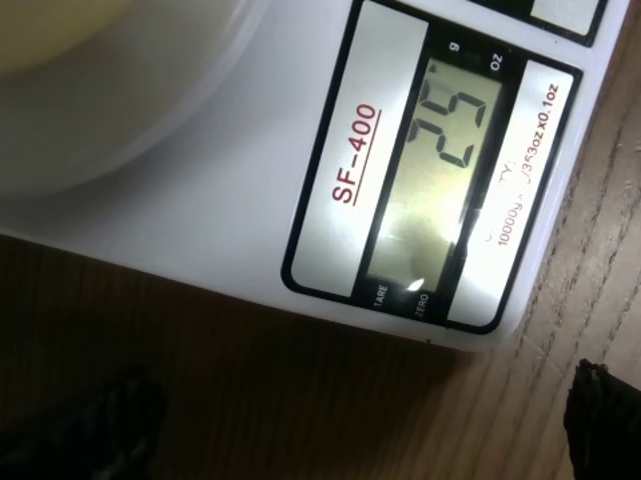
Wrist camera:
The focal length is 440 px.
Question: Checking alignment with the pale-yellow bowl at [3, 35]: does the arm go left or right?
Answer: left

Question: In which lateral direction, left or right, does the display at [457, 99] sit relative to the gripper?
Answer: right

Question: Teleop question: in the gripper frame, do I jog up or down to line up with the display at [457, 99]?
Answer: up

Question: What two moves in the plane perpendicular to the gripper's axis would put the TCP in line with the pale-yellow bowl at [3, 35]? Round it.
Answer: left 0.07 m / up 0.07 m

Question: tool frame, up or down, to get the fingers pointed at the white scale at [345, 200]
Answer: up

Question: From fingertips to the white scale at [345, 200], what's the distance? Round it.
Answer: about 0.04 m

